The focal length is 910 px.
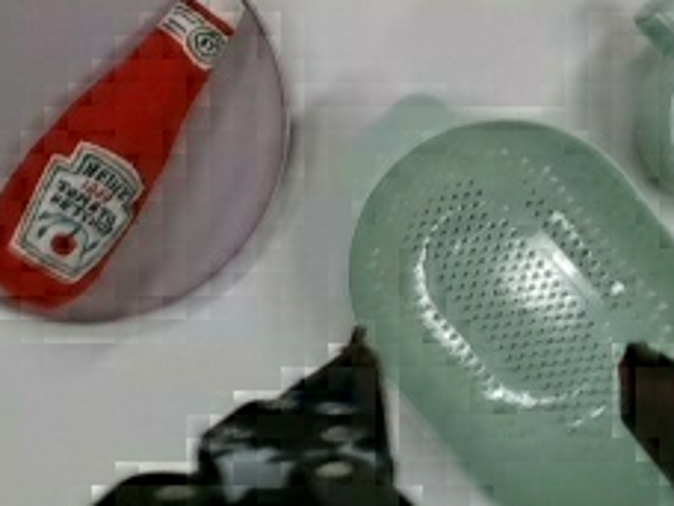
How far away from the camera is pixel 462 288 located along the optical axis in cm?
56.4

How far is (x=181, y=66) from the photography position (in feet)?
1.671

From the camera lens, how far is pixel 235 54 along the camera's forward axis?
0.542m

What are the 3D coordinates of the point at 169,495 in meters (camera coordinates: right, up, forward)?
(-0.019, -0.027, 0.104)

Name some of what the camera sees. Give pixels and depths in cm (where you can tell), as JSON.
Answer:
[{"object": "glossy ketchup bottle", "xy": [110, 161]}, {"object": "strainer", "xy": [539, 315], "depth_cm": 56.3}]

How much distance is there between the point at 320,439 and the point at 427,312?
44.3 centimetres

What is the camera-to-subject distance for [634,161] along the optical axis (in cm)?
58.3

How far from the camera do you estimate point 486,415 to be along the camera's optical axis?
56.2 centimetres

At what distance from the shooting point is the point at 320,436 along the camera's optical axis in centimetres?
12.4

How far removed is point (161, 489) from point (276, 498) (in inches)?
0.55

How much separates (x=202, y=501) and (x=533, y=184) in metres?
0.476

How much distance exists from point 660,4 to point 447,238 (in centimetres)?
19.3

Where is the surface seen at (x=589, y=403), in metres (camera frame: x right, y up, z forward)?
(0.153, -0.091, 0.558)

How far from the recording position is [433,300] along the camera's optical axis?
22.16 inches

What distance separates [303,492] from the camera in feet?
0.352
